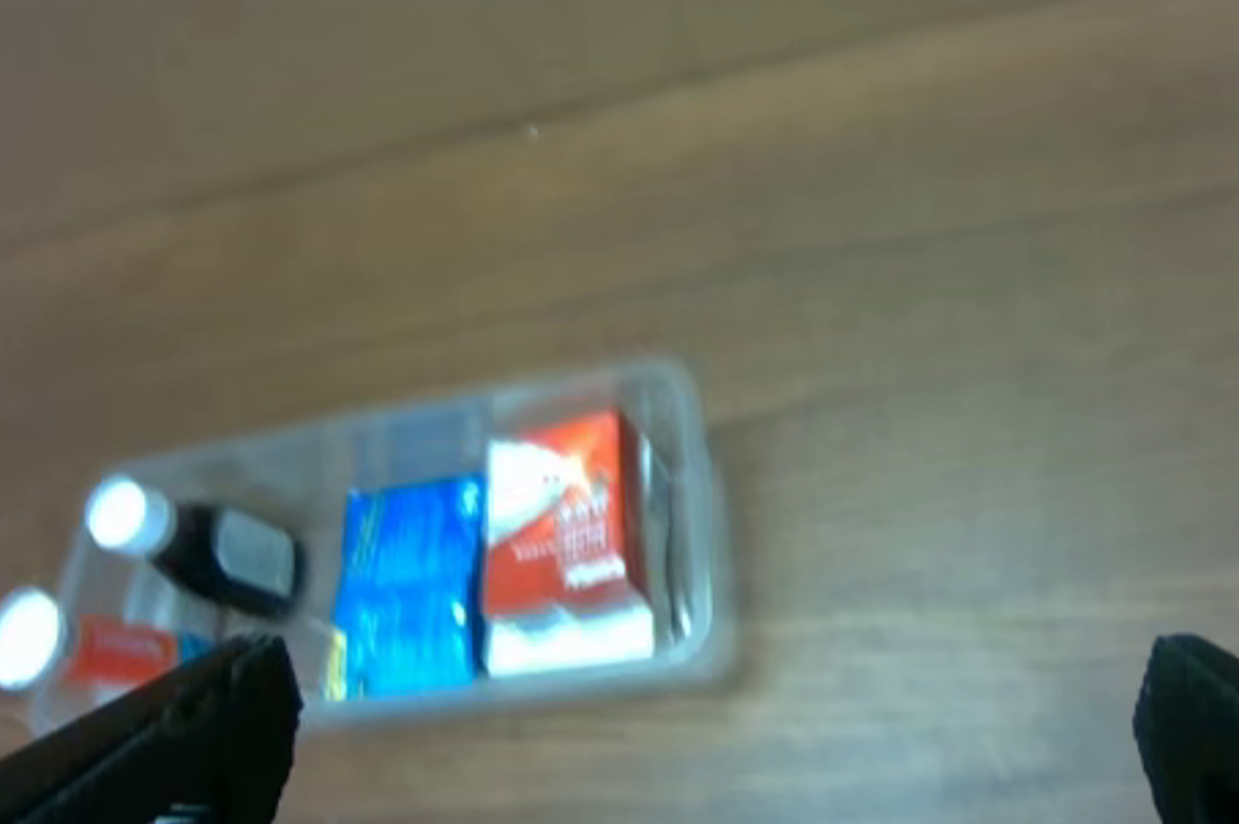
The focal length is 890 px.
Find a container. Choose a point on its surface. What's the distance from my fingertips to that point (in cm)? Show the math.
Where the fingertips would meet: pixel (702, 684), depth ≈ 9.5 cm
Container: pixel (285, 473), depth ≈ 46.2 cm
Forward = object depth - fingertip depth = 46.2 - 9.5 = 36.7 cm
Right of the fingertips ≈ -21.9 cm
Down from the fingertips ≈ 2.5 cm
Straight-line distance = √(forward² + right² + down²) = √(36.7² + (-21.9)² + 2.5²) = 42.8 cm
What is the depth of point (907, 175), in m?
0.530
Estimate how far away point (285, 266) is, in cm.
63.4
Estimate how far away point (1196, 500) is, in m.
0.405
